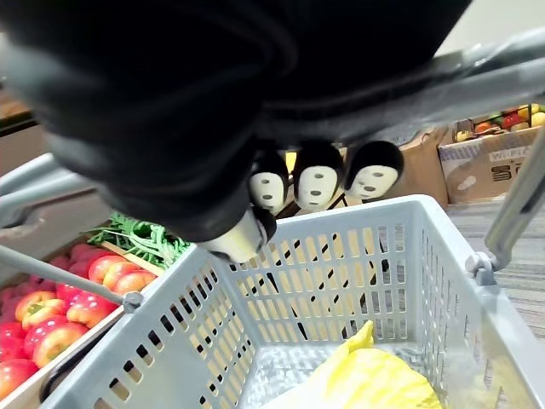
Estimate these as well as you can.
As the crow flies, the surface at (304, 270) to the surface at (192, 222) is 25.7 cm.
In terms of distance to the camera, between the surface at (280, 246) and the surface at (192, 222) the larger belongs to the surface at (280, 246).
Compared with the surface at (416, 121), the surface at (304, 270) is farther from the lens by 24.1 cm.
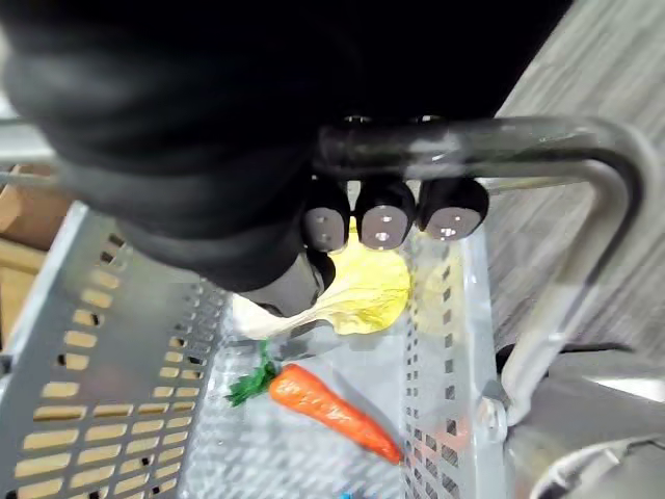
As the crow flies, the surface at (576, 164) to the surface at (540, 369) is 8.2 cm.
In terms of distance to the camera, between the surface at (576, 164) and the surface at (17, 408) the larger belongs to the surface at (17, 408).
Compared with the surface at (612, 165), the surface at (72, 326) is farther from the lens by 13.6 cm.
